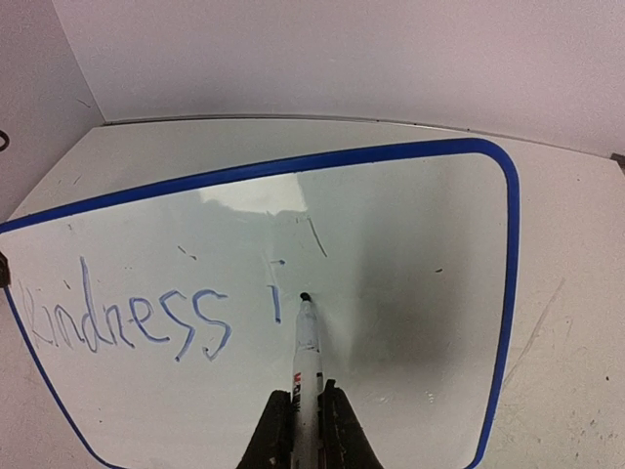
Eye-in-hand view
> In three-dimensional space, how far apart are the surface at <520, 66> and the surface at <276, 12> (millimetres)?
375 millimetres
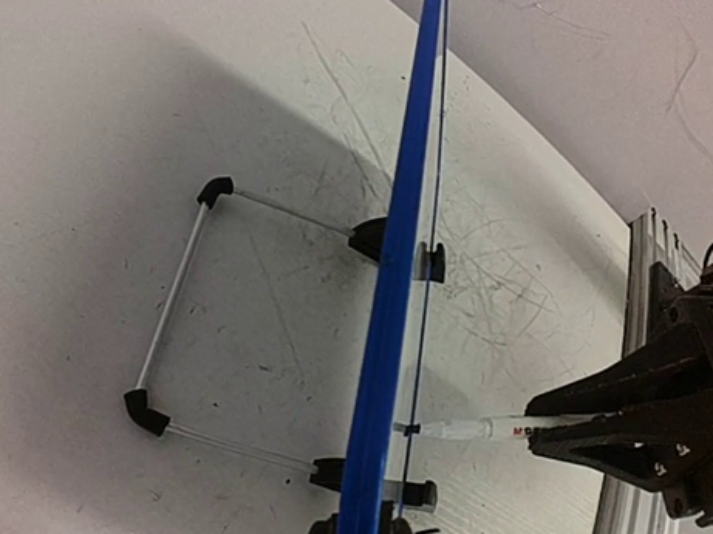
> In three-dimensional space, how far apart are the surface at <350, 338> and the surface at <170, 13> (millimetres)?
302 millimetres
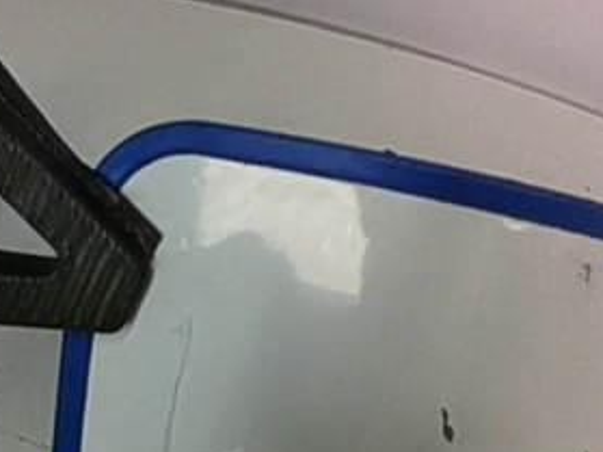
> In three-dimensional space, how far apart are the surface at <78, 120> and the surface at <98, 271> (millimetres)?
367 millimetres
